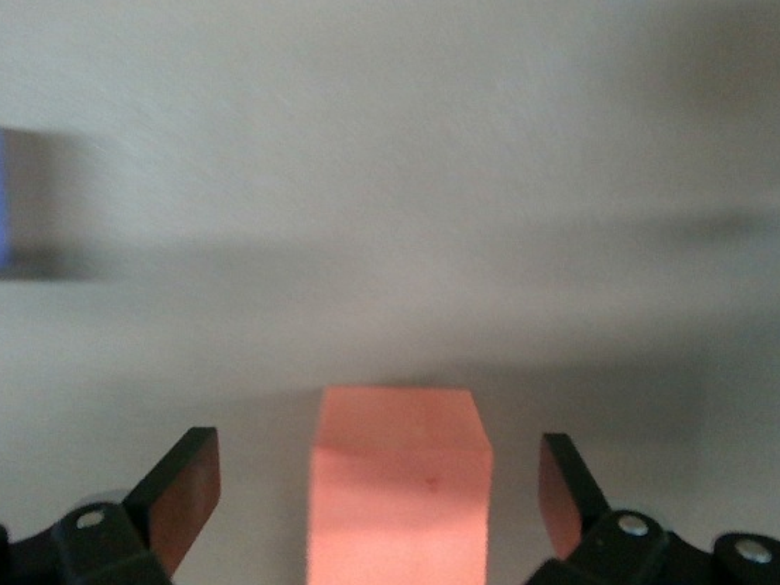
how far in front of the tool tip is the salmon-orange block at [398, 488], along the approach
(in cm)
1.2
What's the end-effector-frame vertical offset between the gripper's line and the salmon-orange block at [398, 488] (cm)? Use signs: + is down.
+1.5
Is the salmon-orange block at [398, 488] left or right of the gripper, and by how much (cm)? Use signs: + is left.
-0.5
